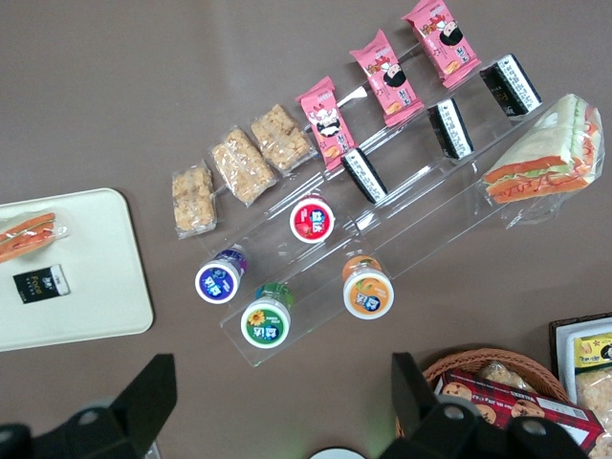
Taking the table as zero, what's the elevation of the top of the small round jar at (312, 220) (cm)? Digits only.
17.0
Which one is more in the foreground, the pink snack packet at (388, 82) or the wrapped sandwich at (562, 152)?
wrapped sandwich
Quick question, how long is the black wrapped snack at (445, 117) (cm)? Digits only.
7.5
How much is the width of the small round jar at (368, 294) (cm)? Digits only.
5.2
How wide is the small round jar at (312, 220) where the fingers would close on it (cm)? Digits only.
5.4
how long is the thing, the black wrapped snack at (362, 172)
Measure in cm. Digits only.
7.5
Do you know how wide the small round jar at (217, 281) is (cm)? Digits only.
5.0
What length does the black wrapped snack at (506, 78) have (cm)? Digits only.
7.4
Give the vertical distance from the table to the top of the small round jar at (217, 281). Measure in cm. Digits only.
17.2
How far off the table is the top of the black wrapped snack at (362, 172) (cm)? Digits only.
14.5
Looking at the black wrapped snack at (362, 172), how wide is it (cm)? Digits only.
3.0
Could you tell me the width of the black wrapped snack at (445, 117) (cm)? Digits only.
3.9
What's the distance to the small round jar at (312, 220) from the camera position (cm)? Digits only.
45.5
